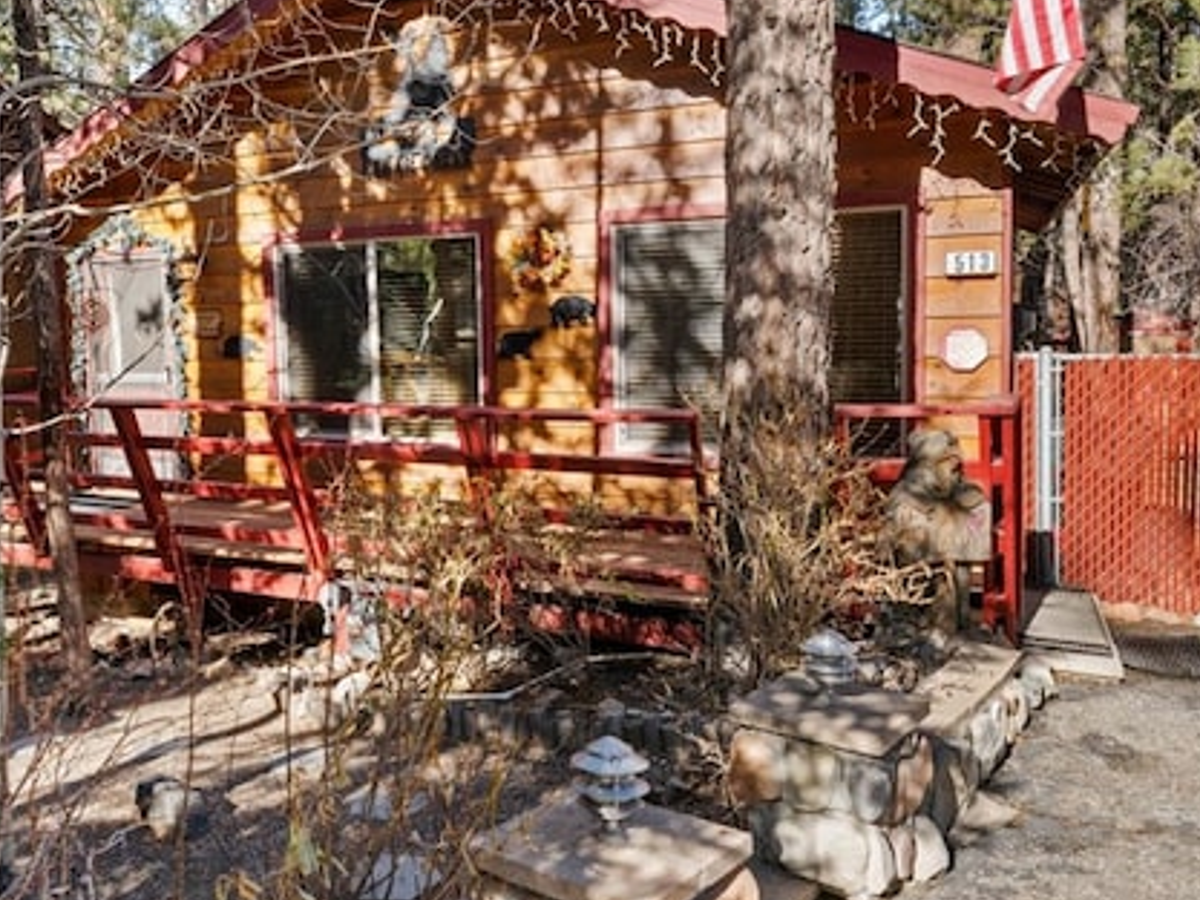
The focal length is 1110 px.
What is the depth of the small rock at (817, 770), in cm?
383.6
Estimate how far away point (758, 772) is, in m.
3.963
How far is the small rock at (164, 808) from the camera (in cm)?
471.9
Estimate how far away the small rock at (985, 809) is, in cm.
433.2
